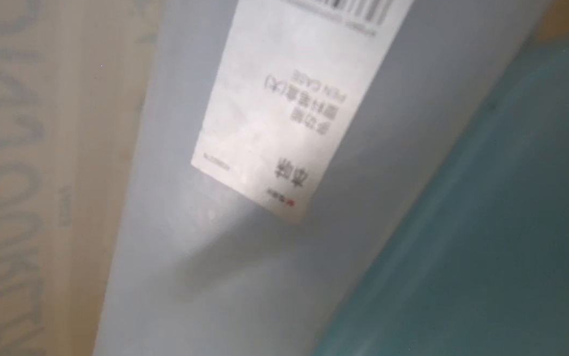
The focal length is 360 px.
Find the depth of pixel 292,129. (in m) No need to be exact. 0.10
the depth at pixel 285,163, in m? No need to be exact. 0.10
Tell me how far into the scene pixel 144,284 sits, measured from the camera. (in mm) 130
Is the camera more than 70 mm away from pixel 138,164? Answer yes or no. yes
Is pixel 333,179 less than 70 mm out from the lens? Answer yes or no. no
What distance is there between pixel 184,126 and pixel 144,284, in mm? 63
